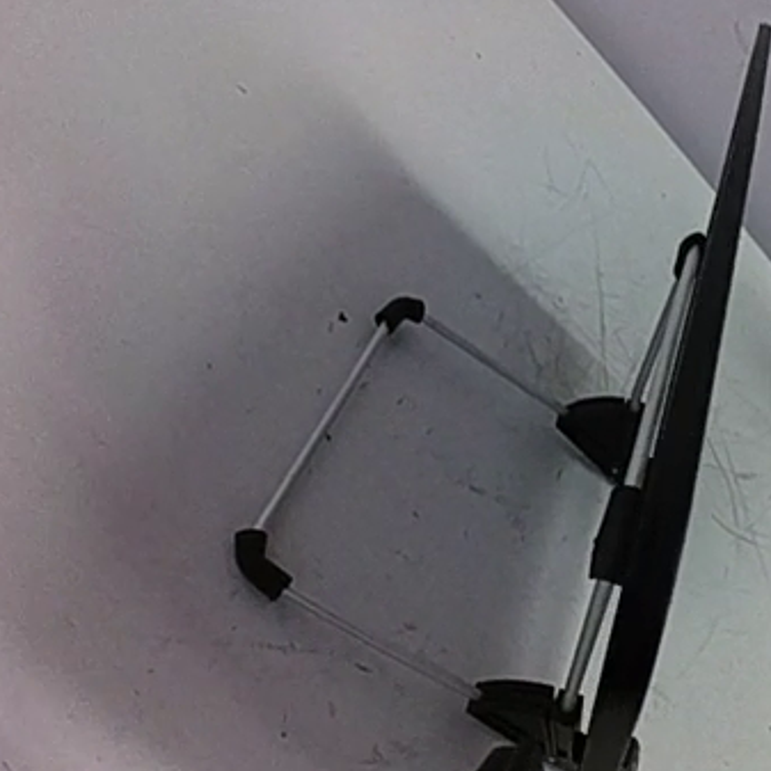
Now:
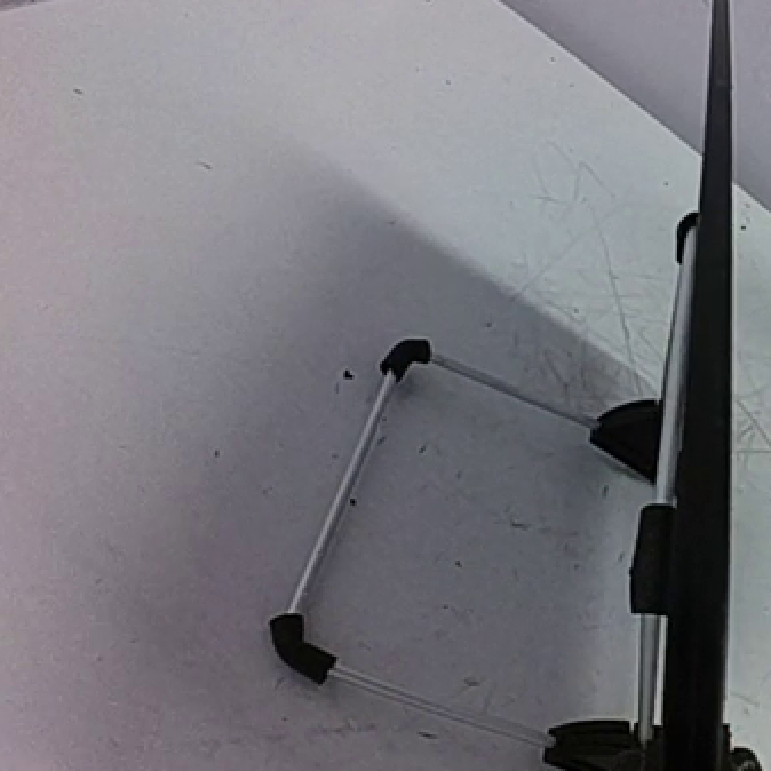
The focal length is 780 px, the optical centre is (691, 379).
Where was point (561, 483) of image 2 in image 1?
[521, 458]
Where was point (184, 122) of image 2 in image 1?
[227, 42]
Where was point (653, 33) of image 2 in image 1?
[679, 48]
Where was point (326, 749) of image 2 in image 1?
[267, 663]
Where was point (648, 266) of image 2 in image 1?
[634, 271]
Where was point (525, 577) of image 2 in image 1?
[474, 539]
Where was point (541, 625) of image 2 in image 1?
[482, 586]
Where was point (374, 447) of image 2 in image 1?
[355, 390]
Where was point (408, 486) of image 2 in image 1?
[381, 432]
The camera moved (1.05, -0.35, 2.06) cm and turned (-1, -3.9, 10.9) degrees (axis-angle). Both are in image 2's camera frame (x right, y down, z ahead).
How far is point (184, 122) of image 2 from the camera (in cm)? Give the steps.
In image 1: (227, 42)
Lens distortion: too large to triangulate
Depth by eye ≈ 33.7 cm
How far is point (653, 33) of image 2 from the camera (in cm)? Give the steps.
In image 1: (679, 48)
Lens distortion: too large to triangulate
Depth by eye ≈ 69.3 cm
